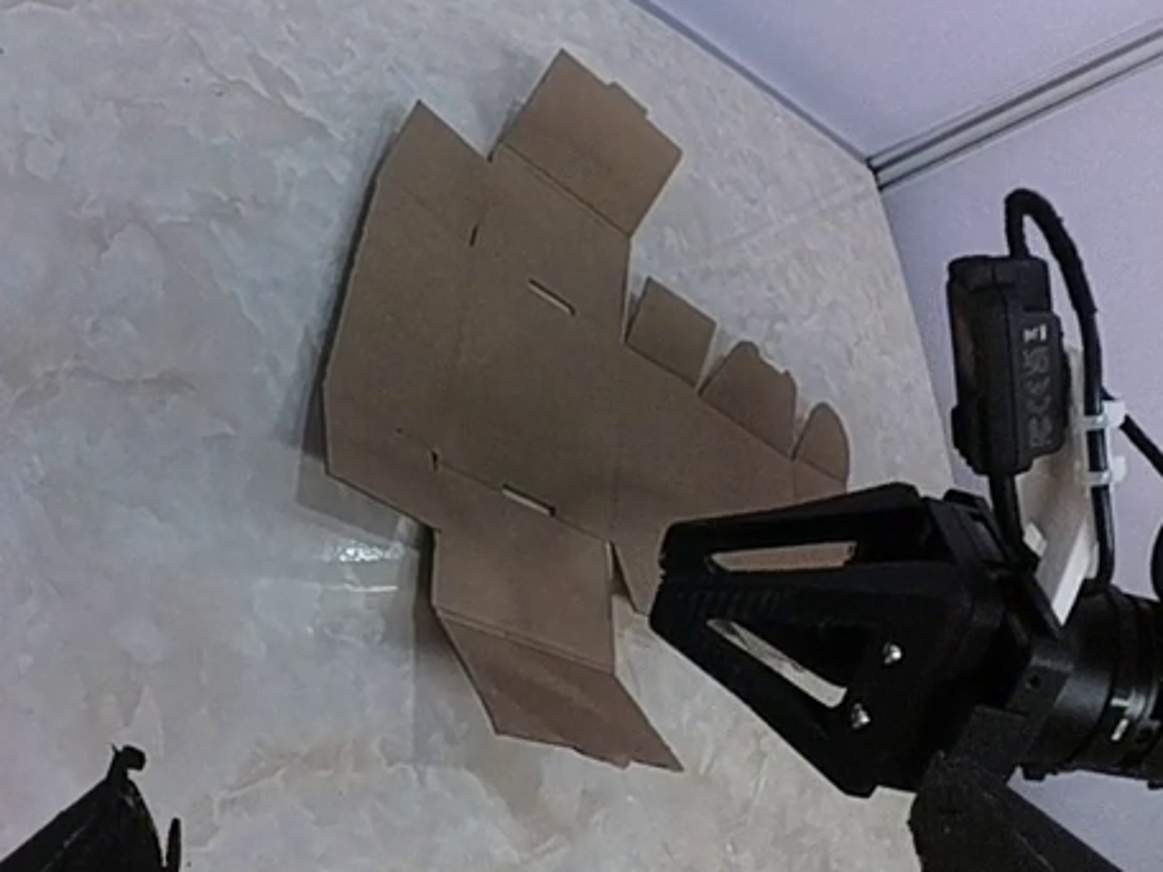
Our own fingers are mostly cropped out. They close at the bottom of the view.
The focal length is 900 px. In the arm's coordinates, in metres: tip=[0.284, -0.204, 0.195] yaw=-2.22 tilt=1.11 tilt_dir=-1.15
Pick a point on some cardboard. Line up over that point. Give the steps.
Cardboard: at (549, 432)
Where the gripper would land: (76, 779)
Offset right in the image ≈ 0.189 m
Offset up in the image ≈ 0.158 m
Image right, in the arm's axes = (cos(yaw), sin(yaw)) = (cos(-2.22), sin(-2.22)) = (-0.605, -0.797)
Image up, in the arm's axes = (-sin(yaw), cos(yaw)) = (0.797, -0.605)
Move = offset right × image right + offset up × image up = 0.189 × (-0.605, -0.797) + 0.158 × (0.797, -0.605) = (0.012, -0.246) m
Goal = tip + move = (0.284, -0.204) + (0.012, -0.246) = (0.296, -0.450) m
Distance to move = √(0.012² + (-0.246)²) = 0.246 m
Lined up already (within 0.02 m)? 0.246 ≥ 0.02, so no
